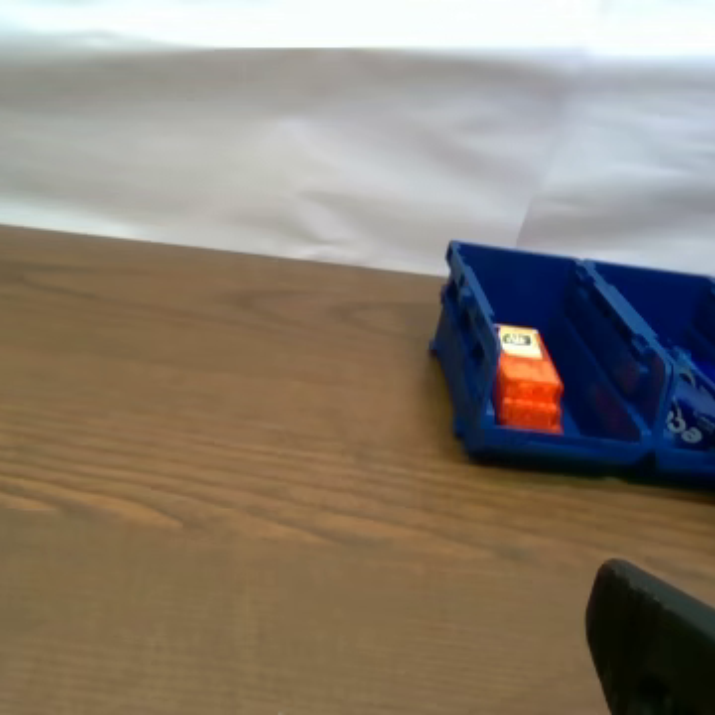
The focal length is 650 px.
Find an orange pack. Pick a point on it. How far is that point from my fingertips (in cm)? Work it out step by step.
Where the fingertips would meet: pixel (266, 597), depth ≈ 9.6 cm
Orange pack: pixel (527, 380), depth ≈ 39.4 cm
Forward = object depth - fingertip depth = 39.4 - 9.6 = 29.8 cm
Right of the fingertips ≈ 16.1 cm
Down from the fingertips ≈ -2.3 cm
Total distance = √(forward² + right² + down²) = √(29.8² + 16.1² + (-2.3)²) = 33.9 cm
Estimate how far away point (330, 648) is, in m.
0.274
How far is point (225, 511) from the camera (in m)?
0.334
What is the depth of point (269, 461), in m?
0.372
